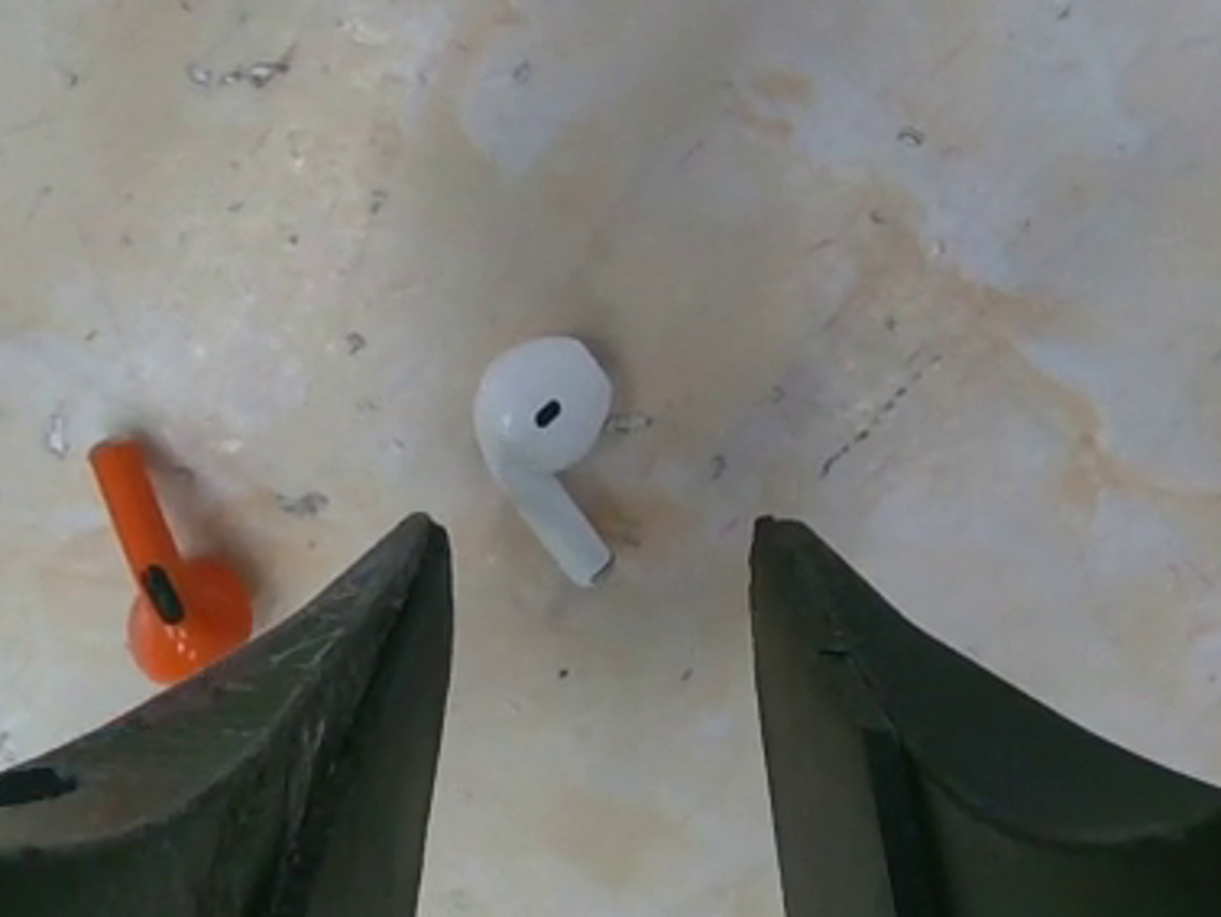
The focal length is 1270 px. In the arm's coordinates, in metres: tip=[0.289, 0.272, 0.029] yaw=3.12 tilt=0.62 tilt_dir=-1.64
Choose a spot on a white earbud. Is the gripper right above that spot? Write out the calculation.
White earbud: at (548, 435)
Where the gripper would land: (606, 494)
Offset right in the image ≈ -0.007 m
Offset up in the image ≈ 0.008 m
Image right, in the arm's axes = (cos(yaw), sin(yaw)) = (cos(3.12), sin(3.12)) = (-1.000, 0.022)
Image up, in the arm's axes = (-sin(yaw), cos(yaw)) = (-0.022, -1.000)
Move = offset right × image right + offset up × image up = -0.007 × (-1.000, 0.022) + 0.008 × (-0.022, -1.000) = (0.007, -0.008) m
Goal = tip + move = (0.289, 0.272) + (0.007, -0.008) = (0.296, 0.264) m
Distance to move = √(0.007² + (-0.008)²) = 0.011 m
Lined up (within 0.02 m)? 0.011 < 0.02, so yes
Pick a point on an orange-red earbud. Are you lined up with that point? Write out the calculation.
Orange-red earbud: at (160, 588)
Where the gripper would land: (606, 494)
Offset right in the image ≈ -0.053 m
Offset up in the image ≈ -0.007 m
Image right, in the arm's axes = (cos(yaw), sin(yaw)) = (cos(3.12), sin(3.12)) = (-1.000, 0.022)
Image up, in the arm's axes = (-sin(yaw), cos(yaw)) = (-0.022, -1.000)
Move = offset right × image right + offset up × image up = -0.053 × (-1.000, 0.022) + (-0.007) × (-0.022, -1.000) = (0.053, 0.006) m
Goal = tip + move = (0.289, 0.272) + (0.053, 0.006) = (0.342, 0.278) m
Distance to move = √(0.053² + 0.006²) = 0.053 m
Lined up (within 0.02 m)? 0.053 ≥ 0.02, so no
